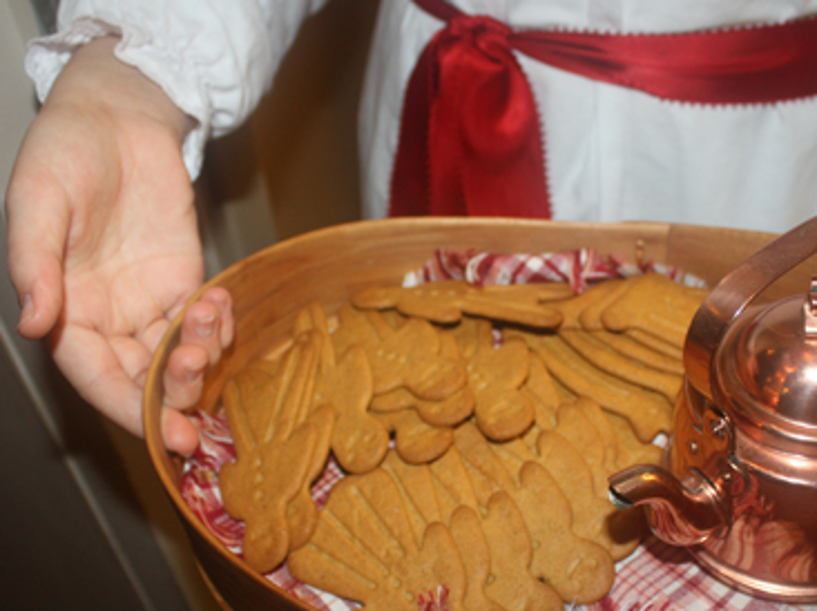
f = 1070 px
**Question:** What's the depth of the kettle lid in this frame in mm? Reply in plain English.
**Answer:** Looks like 411 mm.

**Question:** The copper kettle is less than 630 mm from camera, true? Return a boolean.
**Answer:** True

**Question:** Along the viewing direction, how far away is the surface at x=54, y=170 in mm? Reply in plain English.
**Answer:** Depth: 492 mm.

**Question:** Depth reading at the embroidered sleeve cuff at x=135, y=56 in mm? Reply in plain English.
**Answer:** The embroidered sleeve cuff at x=135, y=56 sits about 564 mm away.

